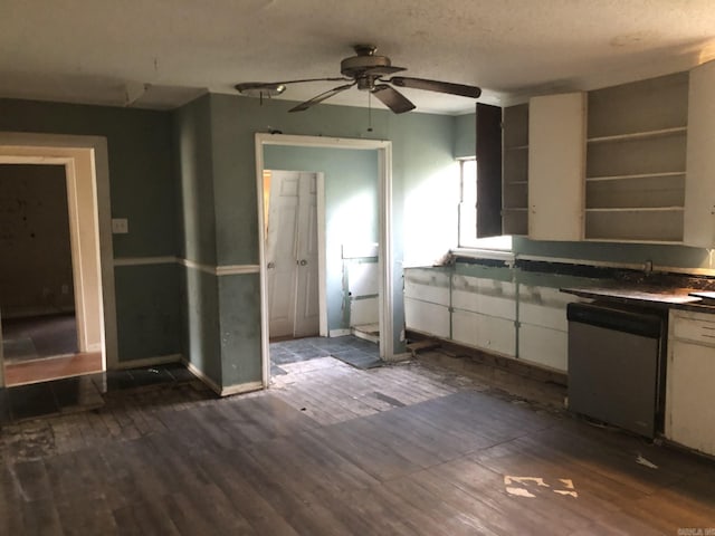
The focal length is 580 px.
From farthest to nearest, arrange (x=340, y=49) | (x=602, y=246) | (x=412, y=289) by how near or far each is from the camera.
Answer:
(x=412, y=289) > (x=602, y=246) > (x=340, y=49)

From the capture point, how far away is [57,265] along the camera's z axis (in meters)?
8.07

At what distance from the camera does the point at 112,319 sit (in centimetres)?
509

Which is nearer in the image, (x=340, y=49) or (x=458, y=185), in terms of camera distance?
(x=340, y=49)

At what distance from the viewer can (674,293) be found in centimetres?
355

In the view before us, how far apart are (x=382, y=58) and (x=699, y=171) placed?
76.9 inches

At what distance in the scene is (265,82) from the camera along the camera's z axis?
3.98 meters

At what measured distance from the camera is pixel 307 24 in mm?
2729

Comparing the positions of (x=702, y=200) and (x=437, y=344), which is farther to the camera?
(x=437, y=344)

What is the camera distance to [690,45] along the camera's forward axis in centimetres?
326

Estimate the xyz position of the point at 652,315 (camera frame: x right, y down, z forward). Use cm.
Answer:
(172, 28, 336)

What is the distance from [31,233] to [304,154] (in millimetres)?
4394

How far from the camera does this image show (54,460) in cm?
339

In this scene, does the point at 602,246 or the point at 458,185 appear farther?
the point at 458,185

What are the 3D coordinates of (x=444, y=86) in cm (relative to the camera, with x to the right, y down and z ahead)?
(45, -94, 299)

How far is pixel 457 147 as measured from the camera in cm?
562

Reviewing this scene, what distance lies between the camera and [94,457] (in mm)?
3422

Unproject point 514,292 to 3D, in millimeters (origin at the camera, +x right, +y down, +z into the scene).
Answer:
(1345, 206, 4949)

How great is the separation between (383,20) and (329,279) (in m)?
3.79

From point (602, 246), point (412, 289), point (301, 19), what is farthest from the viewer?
point (412, 289)

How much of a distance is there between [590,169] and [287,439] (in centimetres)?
288

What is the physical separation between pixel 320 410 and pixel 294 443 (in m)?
0.58

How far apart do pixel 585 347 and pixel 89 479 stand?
3.05 meters
